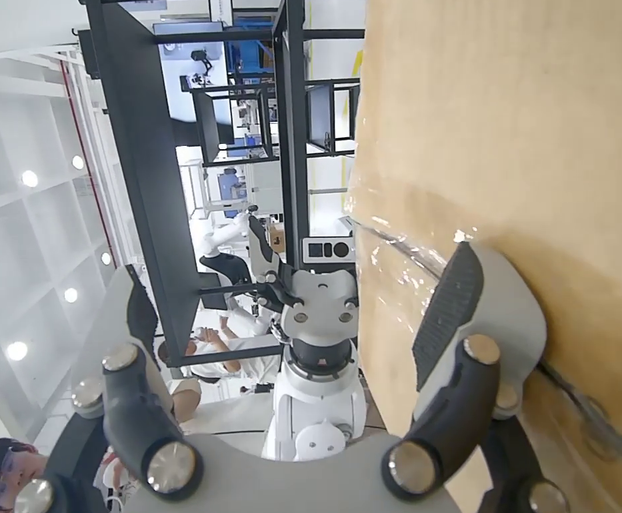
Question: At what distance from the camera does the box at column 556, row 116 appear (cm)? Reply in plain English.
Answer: From the lens, the box at column 556, row 116 is about 7.4 cm away.

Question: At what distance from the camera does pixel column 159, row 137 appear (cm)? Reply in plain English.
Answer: From the lens, pixel column 159, row 137 is about 71.8 cm away.

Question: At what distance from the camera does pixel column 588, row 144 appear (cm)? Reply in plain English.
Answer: From the lens, pixel column 588, row 144 is about 6.8 cm away.

